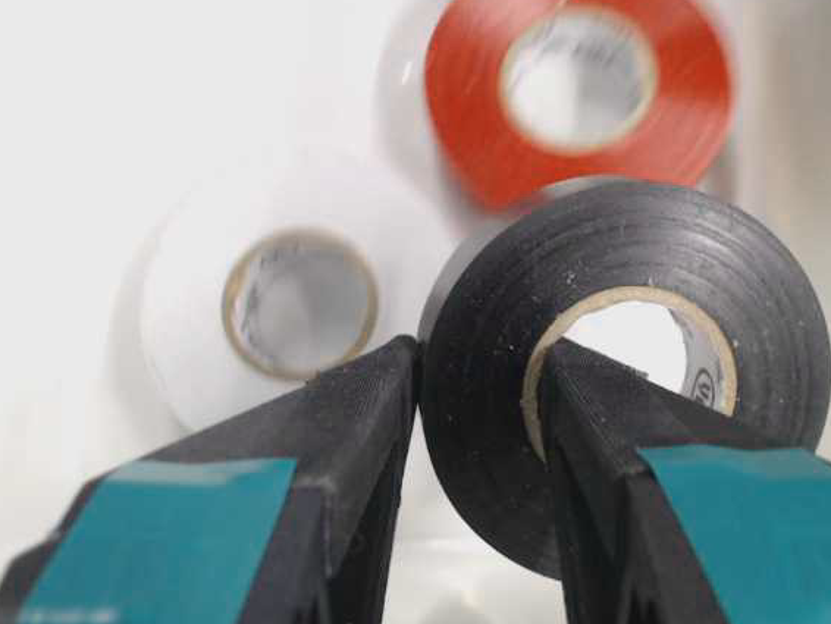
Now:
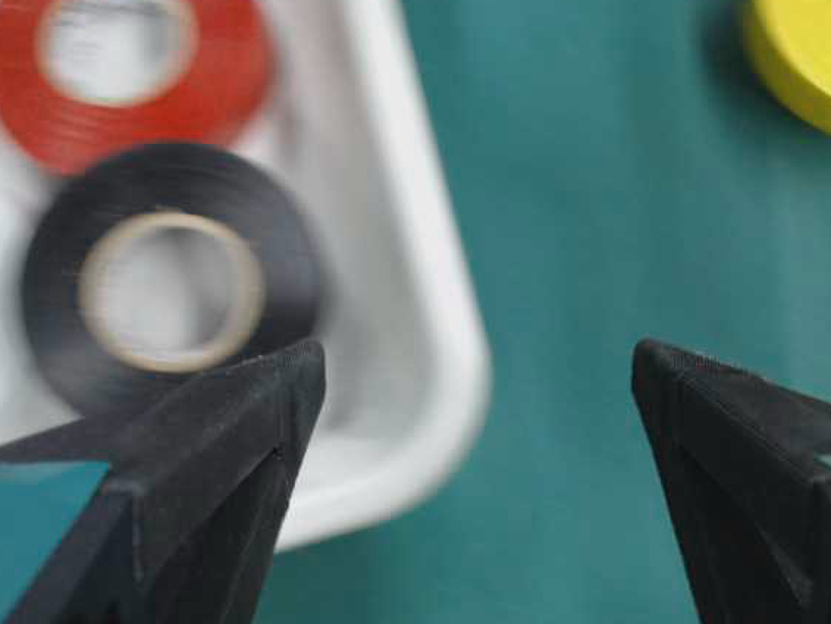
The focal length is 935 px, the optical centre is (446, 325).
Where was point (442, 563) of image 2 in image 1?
out of view
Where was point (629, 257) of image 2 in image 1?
out of view
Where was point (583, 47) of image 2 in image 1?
out of view
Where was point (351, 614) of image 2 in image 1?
out of view
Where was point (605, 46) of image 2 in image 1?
out of view
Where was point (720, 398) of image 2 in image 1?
on the gripper
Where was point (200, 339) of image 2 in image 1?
hidden
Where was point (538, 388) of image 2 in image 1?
out of view
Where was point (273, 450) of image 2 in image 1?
on the gripper
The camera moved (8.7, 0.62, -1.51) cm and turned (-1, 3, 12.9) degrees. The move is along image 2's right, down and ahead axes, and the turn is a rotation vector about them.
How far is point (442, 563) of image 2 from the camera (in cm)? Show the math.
Match in image 1: out of view, so can't triangulate
Depth ≈ 23.0 cm
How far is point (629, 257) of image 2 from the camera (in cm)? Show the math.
Match in image 1: out of view, so can't triangulate
Depth ≈ 24.1 cm
